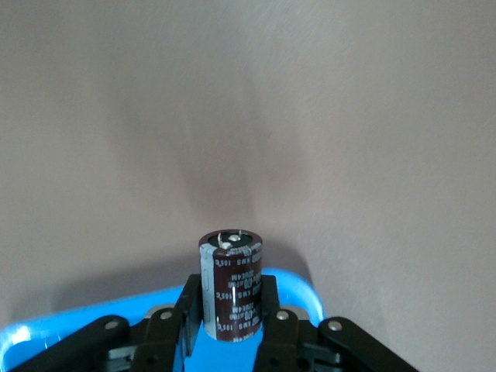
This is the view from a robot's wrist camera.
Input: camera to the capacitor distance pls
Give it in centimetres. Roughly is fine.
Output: 13 centimetres
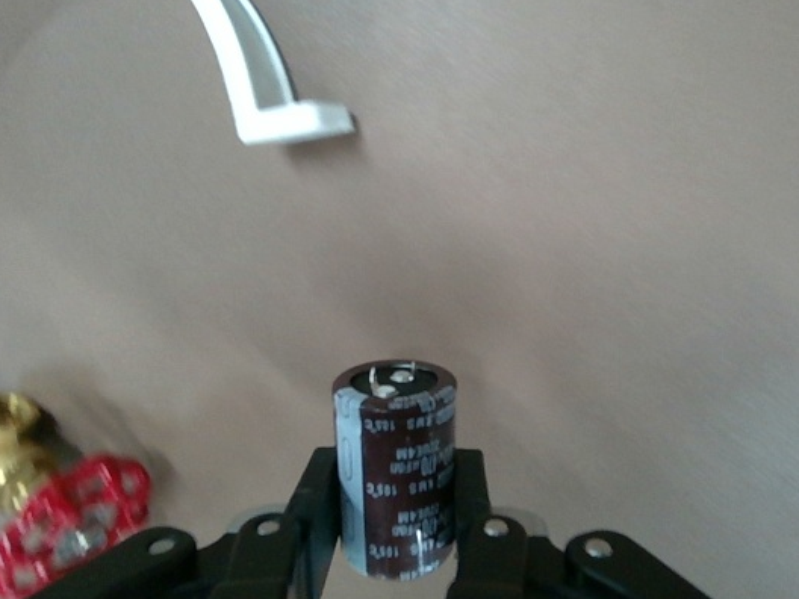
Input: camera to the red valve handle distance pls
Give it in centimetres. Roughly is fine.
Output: 18 centimetres
